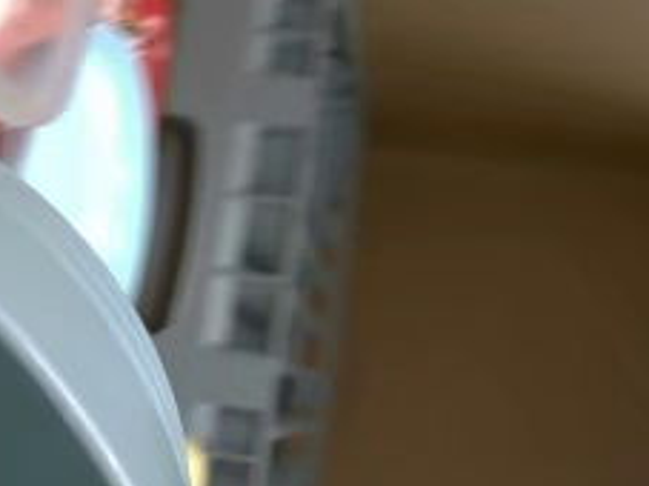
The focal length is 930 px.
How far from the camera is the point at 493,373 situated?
989 millimetres

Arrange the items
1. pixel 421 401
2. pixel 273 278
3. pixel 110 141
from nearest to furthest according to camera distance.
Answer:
1. pixel 110 141
2. pixel 273 278
3. pixel 421 401

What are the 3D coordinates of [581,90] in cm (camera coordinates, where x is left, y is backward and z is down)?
(-24.1, -91.8, -14.7)

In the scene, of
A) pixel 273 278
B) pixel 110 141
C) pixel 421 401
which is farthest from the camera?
pixel 421 401

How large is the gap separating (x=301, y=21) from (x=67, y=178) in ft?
0.765

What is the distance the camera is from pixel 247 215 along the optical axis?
60.4cm

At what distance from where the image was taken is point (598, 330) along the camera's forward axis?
1005mm

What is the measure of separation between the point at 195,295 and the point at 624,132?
0.586 meters

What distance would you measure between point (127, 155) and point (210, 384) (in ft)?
0.534

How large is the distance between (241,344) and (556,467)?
501mm

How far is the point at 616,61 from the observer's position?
0.864 m

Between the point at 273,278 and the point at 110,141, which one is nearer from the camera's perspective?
the point at 110,141

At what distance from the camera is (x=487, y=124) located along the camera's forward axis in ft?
3.395

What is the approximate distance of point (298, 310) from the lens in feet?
2.080

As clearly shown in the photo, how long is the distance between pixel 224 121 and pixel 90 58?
15.9 centimetres

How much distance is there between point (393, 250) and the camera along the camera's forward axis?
100.7cm

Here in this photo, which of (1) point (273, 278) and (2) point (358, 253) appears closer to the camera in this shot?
(1) point (273, 278)

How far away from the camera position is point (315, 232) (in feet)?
2.247

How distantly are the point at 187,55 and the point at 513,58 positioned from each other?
0.367 meters

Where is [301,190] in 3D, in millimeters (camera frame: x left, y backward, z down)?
(17, -607, -35)

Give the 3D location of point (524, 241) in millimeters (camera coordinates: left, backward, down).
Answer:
(-207, -1021, -2)

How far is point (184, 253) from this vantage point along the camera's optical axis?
0.602 m
